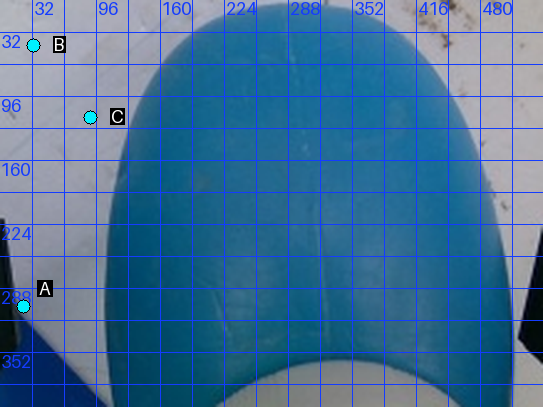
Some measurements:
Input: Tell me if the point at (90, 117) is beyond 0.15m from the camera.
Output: yes
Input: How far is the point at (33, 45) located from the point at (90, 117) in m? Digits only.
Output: 0.035
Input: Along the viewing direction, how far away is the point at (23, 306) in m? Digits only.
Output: 0.232
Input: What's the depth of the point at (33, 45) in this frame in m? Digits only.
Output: 0.204
